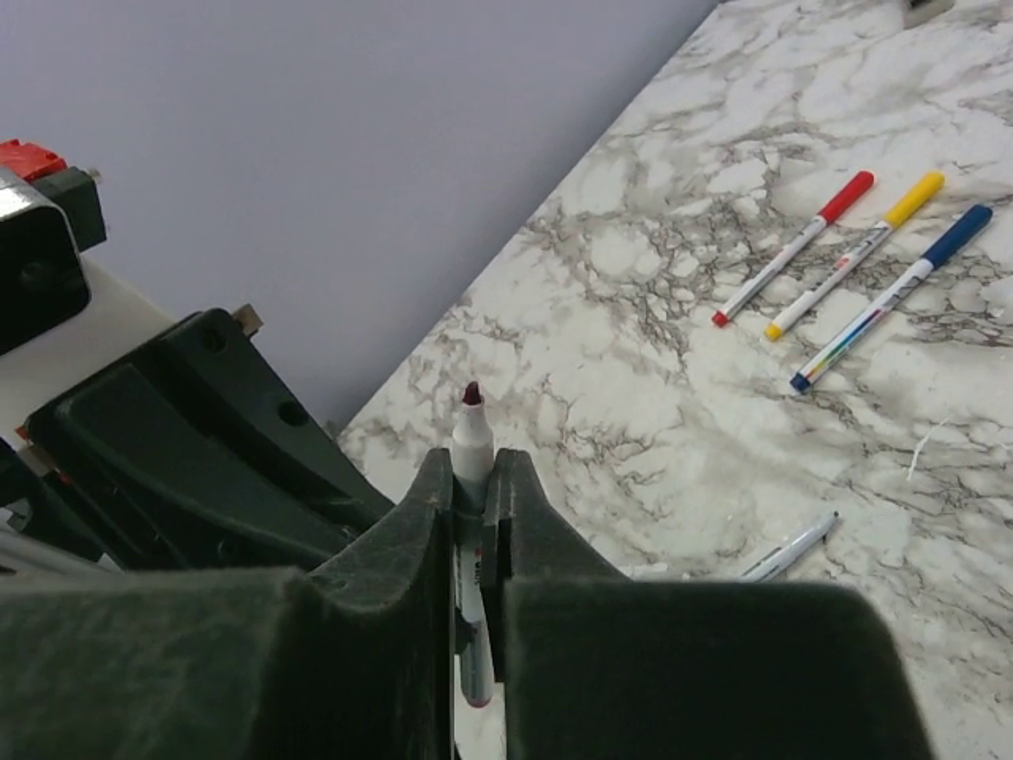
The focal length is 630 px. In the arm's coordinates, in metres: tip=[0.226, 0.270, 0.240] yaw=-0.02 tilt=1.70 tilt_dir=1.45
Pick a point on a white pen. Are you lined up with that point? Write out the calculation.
White pen: at (785, 554)
Where the gripper would land if lowered straight down: (818, 729)
Error right in the image ≈ 0.016 m, after correcting for the viewing angle (in raw pixels, the point is left of the landing spot)
Error up in the image ≈ 0.076 m
Image right, in the arm's axes = (cos(yaw), sin(yaw)) = (cos(-0.02), sin(-0.02)) = (1.000, -0.020)
Image up, in the arm's axes = (-sin(yaw), cos(yaw)) = (0.020, 1.000)
Move = error right × image right + error up × image up = 0.016 × (1.000, -0.020) + 0.076 × (0.020, 1.000) = (0.018, 0.076) m
New position = tip + move = (0.226, 0.270) + (0.018, 0.076) = (0.244, 0.346) m
Distance to move = √(0.018² + 0.076²) = 0.078 m
Lined up (within 0.02 m)? 0.078 ≥ 0.02, so no
